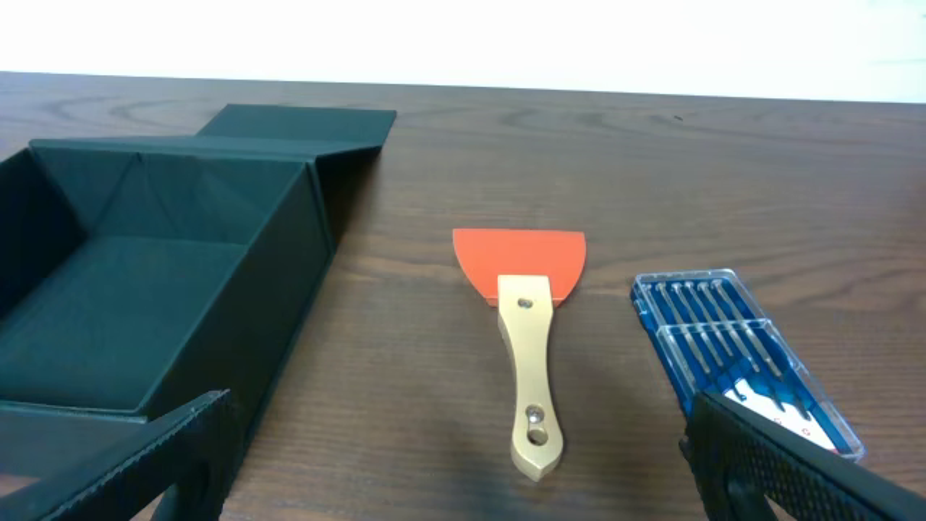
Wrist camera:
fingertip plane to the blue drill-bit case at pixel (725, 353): 154 mm
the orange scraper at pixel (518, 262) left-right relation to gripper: right
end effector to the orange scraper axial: 225 mm
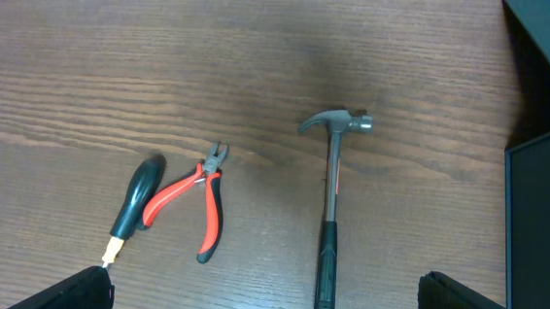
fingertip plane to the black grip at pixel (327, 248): 145 mm
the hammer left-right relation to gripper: right
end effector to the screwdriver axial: 189 mm
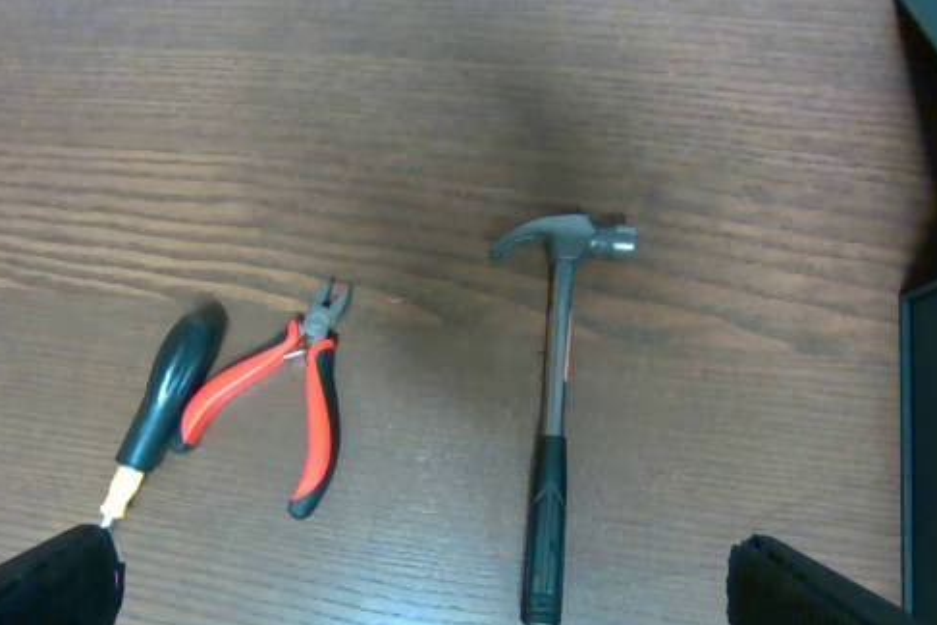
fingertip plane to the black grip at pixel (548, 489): 145 mm
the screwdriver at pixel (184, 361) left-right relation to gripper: left
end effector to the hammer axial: 211 mm
